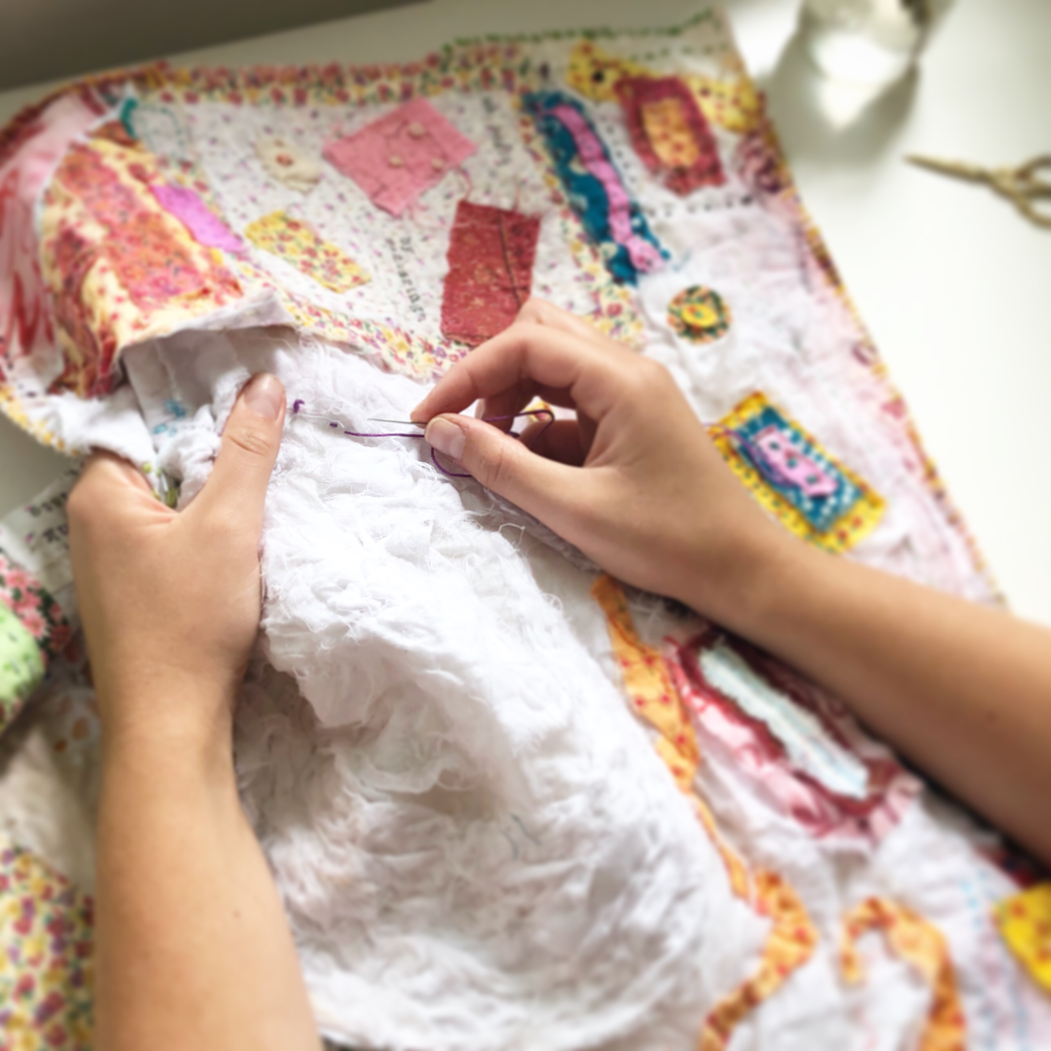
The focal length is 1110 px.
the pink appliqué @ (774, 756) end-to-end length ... 7.9 centimeters
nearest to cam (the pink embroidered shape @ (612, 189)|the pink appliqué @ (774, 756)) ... The pink appliqué
